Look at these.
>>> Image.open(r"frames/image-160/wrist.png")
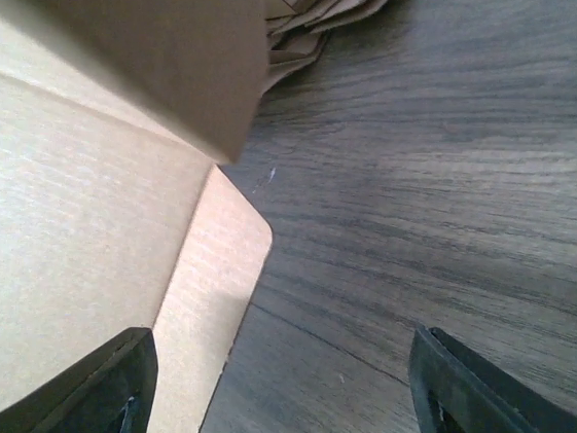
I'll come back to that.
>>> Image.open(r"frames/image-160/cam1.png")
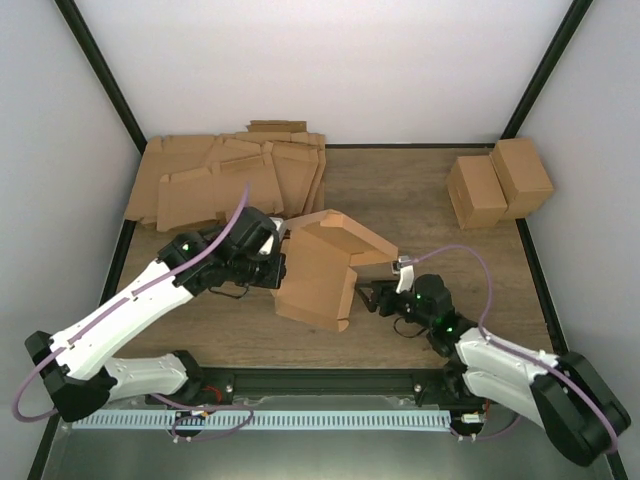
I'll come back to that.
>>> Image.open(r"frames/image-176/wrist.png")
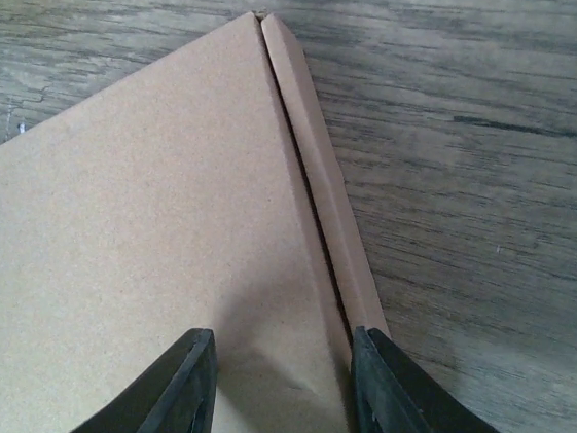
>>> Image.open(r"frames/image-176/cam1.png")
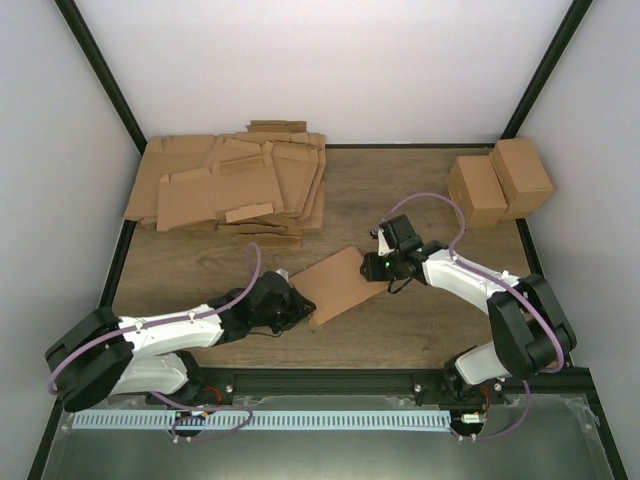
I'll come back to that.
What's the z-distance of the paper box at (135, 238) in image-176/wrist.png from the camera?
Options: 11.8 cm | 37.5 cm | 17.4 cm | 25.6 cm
11.8 cm
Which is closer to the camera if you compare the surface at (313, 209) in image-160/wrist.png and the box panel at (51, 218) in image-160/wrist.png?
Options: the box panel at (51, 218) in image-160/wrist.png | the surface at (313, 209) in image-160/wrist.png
the box panel at (51, 218) in image-160/wrist.png
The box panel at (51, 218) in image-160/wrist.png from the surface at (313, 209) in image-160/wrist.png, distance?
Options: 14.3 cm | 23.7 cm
14.3 cm
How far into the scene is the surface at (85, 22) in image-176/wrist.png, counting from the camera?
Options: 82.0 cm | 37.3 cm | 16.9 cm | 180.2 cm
16.9 cm
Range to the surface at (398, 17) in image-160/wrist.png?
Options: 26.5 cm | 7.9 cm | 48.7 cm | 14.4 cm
26.5 cm
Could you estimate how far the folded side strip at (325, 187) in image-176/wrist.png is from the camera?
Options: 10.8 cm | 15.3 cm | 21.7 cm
10.8 cm
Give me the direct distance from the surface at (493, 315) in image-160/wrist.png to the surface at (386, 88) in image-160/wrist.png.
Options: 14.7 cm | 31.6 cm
14.7 cm
